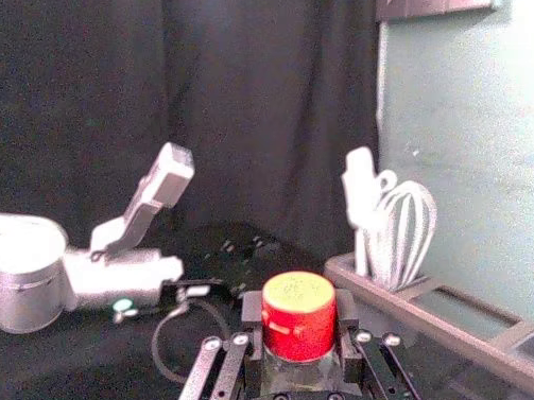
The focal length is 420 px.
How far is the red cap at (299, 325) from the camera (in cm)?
13.7
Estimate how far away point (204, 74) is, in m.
0.837
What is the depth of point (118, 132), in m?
0.784
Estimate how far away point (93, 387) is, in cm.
43.1
